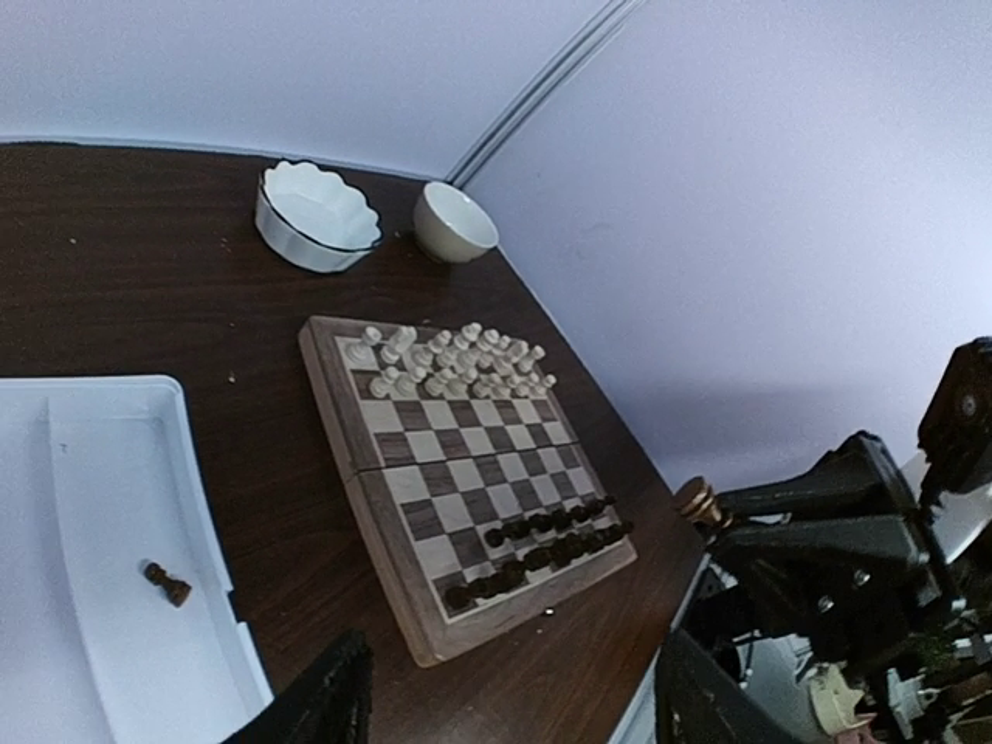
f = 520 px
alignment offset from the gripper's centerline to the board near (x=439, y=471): left: 60mm, down: 141mm
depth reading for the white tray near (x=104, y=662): 185mm
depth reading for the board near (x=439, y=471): 407mm
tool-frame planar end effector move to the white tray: left: 209mm, down: 118mm
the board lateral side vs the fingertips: left
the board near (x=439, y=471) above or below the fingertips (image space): above
